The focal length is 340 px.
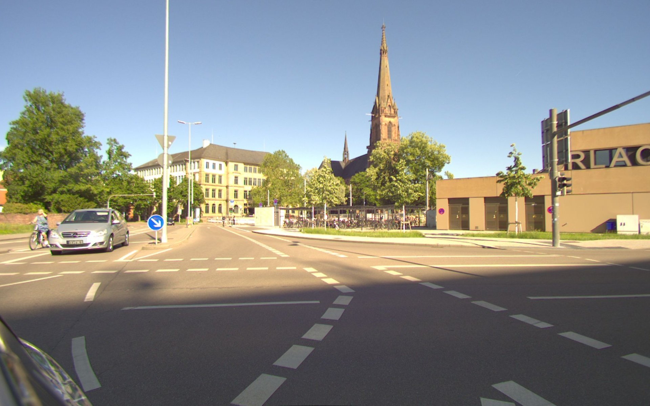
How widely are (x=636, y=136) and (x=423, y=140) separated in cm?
5286

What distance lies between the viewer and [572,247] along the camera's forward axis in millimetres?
14991

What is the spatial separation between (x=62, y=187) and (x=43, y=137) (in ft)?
27.1

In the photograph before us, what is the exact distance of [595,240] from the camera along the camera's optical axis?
1751cm

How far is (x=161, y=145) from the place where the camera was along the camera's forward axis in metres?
14.7

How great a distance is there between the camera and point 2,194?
241ft

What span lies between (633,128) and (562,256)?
20.3m

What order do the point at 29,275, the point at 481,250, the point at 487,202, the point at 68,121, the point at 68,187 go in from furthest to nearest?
the point at 68,121 > the point at 68,187 > the point at 487,202 > the point at 481,250 > the point at 29,275

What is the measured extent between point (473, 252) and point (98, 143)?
6900cm

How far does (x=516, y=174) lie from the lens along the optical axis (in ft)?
68.8

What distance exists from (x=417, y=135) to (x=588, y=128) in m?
54.4

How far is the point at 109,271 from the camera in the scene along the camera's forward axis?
8.00 m

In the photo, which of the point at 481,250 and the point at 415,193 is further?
the point at 415,193

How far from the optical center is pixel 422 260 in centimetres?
985

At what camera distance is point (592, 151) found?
24.8m

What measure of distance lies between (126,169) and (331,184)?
162ft

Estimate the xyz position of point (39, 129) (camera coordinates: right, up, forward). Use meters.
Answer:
(-44.49, 11.20, 53.66)

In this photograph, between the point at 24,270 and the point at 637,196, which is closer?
the point at 24,270

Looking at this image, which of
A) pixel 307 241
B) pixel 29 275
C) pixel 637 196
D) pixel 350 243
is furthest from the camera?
pixel 637 196

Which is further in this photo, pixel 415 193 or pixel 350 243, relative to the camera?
pixel 415 193

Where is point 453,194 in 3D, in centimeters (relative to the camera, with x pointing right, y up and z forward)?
(1197, 63, 3039)

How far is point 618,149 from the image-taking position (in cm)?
2395

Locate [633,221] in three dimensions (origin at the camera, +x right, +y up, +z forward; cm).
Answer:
(2130, -127, 2295)
